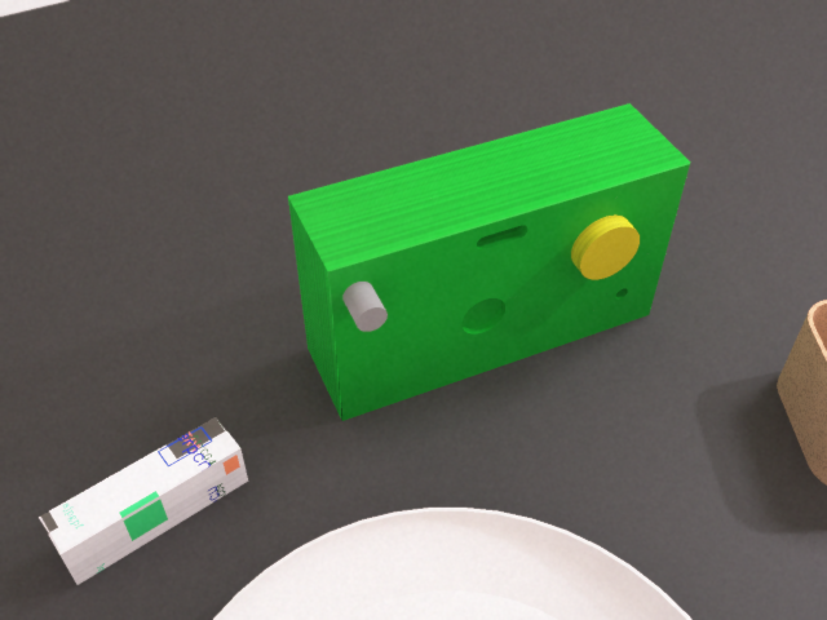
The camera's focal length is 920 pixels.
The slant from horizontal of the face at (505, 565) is 28°.
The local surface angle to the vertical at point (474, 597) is 88°.
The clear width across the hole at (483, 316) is 22 millimetres.
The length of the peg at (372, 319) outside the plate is 15 millimetres.
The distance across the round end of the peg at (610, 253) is 30 millimetres.
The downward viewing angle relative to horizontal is 47°.
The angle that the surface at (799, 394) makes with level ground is 90°.
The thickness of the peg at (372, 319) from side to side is 13 millimetres.
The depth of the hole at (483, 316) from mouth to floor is 4 millimetres.
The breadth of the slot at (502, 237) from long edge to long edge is 7 millimetres.
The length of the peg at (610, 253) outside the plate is 8 millimetres.
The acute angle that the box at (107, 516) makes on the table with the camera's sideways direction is 38°.
